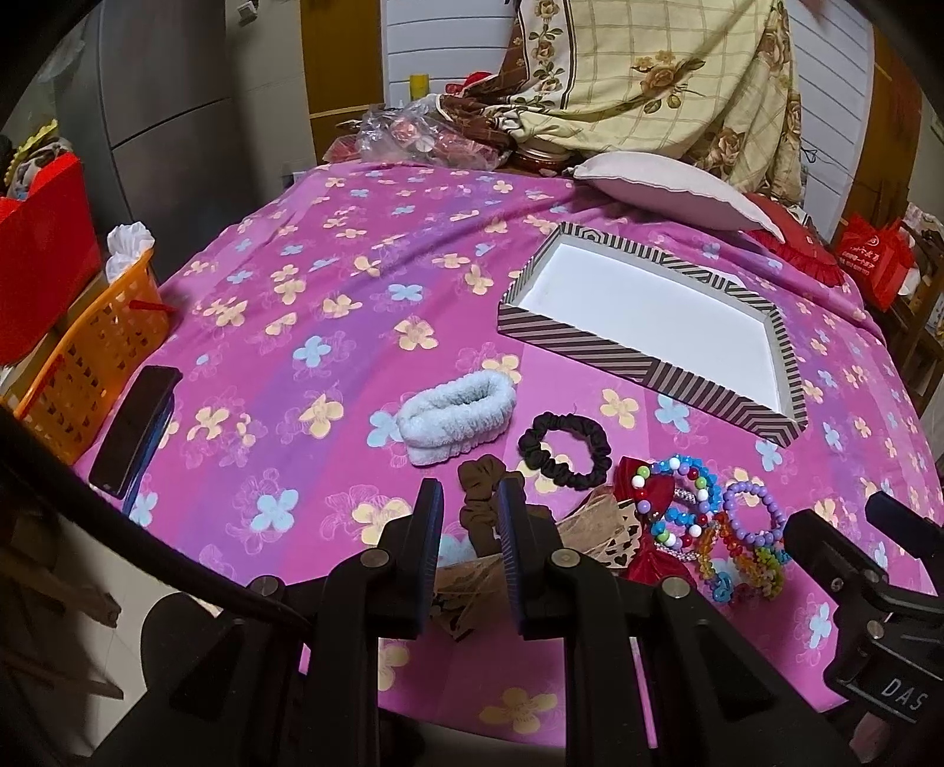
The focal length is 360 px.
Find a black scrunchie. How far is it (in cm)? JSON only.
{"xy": [582, 427], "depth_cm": 26.4}
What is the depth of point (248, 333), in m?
0.34
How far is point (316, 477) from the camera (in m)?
0.25
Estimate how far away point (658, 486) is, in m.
0.23
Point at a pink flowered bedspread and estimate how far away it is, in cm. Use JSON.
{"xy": [355, 294], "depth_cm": 38.5}
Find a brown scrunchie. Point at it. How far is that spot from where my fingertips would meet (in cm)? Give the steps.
Where the fingertips would meet: at (472, 491), depth ≈ 13.1 cm
Brown scrunchie: at (479, 478), depth ≈ 22.9 cm
Forward = object depth - fingertip depth = 22.9 - 13.1 = 9.8 cm
Right of the fingertips ≈ 0.5 cm
Down from the fingertips ≈ 1.7 cm
Total distance = √(forward² + right² + down²) = √(9.8² + 0.5² + 1.7²) = 10.0 cm
